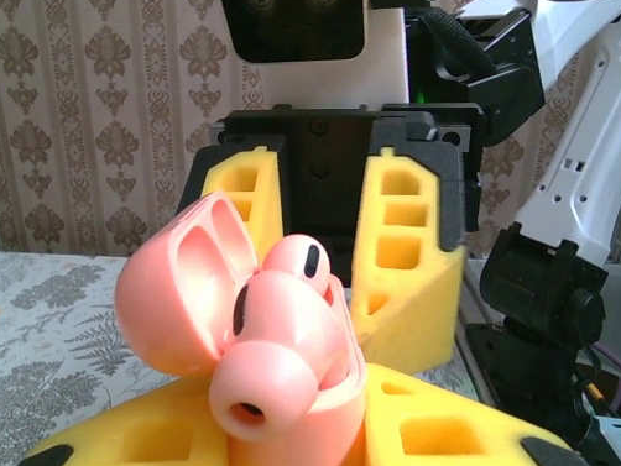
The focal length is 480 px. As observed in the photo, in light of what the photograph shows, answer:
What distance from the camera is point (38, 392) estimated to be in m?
0.435

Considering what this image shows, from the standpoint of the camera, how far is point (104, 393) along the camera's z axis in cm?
43.9

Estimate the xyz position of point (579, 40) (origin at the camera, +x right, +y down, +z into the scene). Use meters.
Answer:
(0.165, -0.118, 0.296)

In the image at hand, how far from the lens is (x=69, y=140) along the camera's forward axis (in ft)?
2.354

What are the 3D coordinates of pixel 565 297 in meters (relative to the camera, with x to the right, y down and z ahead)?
(0.197, 0.049, 0.383)

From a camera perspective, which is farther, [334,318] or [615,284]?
[615,284]

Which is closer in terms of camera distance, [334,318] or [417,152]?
[334,318]

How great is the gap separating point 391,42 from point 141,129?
623 millimetres

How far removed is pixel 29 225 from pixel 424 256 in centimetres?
82.7

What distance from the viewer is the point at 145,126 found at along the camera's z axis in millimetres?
703

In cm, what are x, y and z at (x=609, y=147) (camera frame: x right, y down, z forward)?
(22.5, -6.5, 37.0)

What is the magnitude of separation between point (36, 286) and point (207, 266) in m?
0.653

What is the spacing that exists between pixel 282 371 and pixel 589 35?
335 millimetres

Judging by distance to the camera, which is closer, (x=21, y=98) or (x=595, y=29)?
(x=595, y=29)

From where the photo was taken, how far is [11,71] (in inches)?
26.89

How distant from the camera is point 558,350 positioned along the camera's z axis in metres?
0.414

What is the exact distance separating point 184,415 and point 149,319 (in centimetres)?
2.1

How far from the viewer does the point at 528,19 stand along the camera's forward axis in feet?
0.833

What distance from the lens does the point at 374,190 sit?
130 mm

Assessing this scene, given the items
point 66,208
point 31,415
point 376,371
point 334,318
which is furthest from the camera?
point 66,208

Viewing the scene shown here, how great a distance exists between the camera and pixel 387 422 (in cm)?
7.1

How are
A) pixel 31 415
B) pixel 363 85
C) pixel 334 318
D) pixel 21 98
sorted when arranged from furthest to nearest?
pixel 21 98 → pixel 31 415 → pixel 363 85 → pixel 334 318

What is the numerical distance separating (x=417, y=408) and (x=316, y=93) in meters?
0.121
